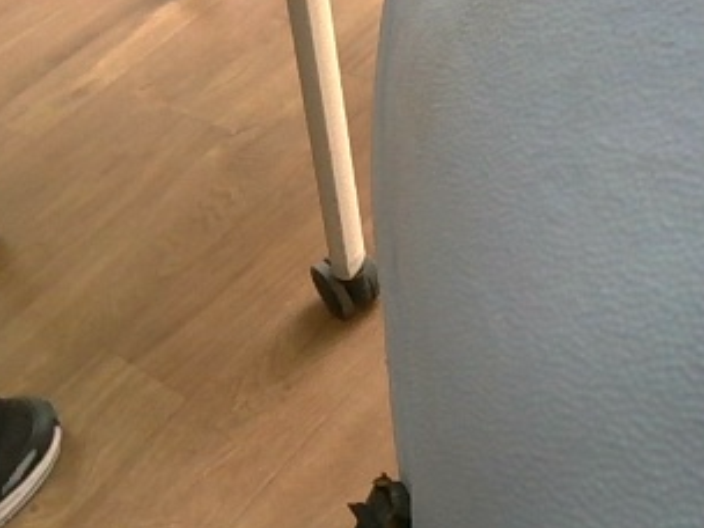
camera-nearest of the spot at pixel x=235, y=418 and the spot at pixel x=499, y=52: spot at pixel x=499, y=52
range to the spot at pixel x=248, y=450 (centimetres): 67.4
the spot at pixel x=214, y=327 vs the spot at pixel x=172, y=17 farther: spot at pixel x=172, y=17
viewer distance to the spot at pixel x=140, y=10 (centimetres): 120.5
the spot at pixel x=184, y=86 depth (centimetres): 105.2
